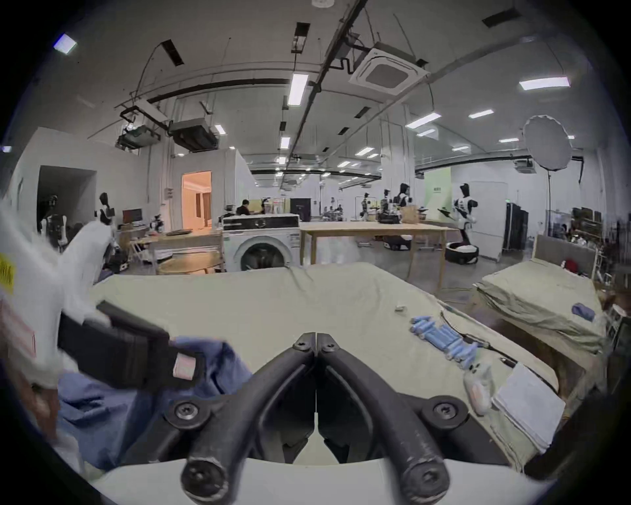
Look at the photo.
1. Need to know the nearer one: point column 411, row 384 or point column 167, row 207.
point column 411, row 384
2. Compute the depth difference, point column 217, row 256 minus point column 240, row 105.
around -11.3 ft
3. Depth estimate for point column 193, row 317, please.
around 1.6 ft
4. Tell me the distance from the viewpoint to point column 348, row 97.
around 17.3 ft
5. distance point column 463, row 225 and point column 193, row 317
around 13.2 ft
